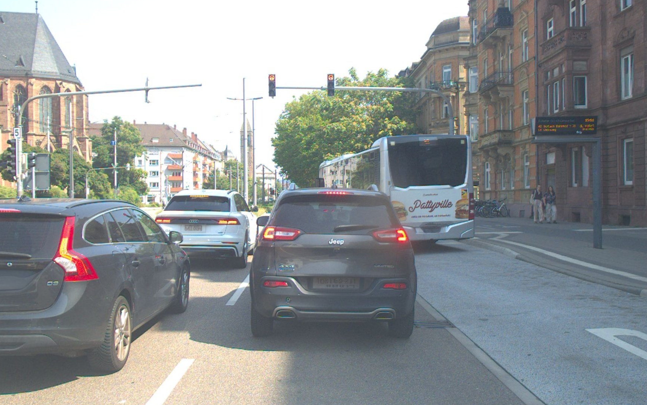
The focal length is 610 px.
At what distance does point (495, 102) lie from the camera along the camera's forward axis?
140ft

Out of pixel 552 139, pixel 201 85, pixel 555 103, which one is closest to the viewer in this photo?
pixel 552 139

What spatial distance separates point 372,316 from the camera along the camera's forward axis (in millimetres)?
6117

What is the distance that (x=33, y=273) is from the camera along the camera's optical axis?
15.2 feet

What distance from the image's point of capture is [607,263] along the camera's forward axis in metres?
12.4

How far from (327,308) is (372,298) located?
466 mm

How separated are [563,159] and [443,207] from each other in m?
18.3

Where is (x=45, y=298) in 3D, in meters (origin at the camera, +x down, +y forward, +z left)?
(0.69, 4.59, 2.12)

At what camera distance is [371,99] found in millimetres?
75626

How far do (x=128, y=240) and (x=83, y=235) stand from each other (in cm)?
121

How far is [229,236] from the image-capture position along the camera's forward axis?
1250 centimetres

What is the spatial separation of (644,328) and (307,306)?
387 cm

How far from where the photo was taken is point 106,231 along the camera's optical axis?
17.2ft

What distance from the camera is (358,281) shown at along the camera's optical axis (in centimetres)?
618

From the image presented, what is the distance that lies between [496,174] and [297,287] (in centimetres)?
3912

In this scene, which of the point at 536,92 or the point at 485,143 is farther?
the point at 485,143

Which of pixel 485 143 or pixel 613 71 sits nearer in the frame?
pixel 613 71

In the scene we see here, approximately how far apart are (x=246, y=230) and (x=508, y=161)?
29624mm

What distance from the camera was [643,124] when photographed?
80.1ft

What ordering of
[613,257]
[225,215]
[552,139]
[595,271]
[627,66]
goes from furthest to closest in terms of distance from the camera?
[627,66] → [552,139] → [613,257] → [225,215] → [595,271]

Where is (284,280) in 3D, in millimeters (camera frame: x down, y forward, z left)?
(754, 6140, 402)

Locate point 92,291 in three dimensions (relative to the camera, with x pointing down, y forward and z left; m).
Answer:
(0.68, 4.84, 1.85)

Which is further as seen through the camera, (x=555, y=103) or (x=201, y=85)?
(x=555, y=103)
